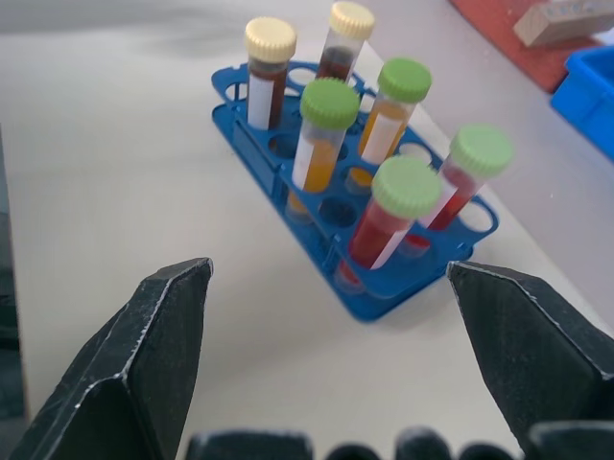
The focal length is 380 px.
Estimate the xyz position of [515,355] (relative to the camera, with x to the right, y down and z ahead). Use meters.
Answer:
(0.042, 0.025, 0.075)

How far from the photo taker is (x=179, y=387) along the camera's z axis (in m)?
0.074

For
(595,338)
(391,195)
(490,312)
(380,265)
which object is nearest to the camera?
(595,338)

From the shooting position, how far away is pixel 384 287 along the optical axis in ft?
0.809

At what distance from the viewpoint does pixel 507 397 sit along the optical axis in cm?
7.8

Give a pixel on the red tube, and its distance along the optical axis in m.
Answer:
(384, 225), 0.214 m

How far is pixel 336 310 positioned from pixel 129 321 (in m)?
0.217

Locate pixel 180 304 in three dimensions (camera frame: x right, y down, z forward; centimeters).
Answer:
(-2.5, 1.5, 7.6)

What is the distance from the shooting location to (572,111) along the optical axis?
43.3 cm

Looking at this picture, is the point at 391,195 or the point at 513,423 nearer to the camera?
the point at 513,423

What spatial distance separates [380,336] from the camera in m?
0.265

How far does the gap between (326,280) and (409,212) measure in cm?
10.6

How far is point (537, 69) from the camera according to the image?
469 millimetres

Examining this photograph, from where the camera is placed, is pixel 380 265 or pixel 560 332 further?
pixel 380 265

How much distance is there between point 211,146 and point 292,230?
0.360ft

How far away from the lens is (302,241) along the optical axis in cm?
29.3

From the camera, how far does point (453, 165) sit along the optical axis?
0.737 ft

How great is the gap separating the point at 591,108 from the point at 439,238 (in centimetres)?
29.4
